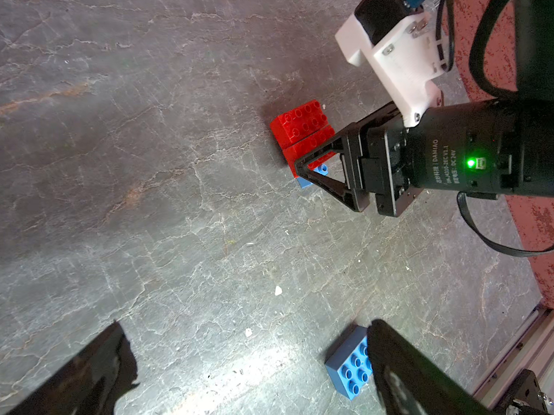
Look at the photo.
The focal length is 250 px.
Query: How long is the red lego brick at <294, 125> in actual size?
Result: 63 mm
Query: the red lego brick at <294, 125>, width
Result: 32 mm
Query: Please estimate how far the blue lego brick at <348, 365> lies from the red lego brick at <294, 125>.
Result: 243 mm
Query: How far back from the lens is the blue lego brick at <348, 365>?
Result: 255 mm
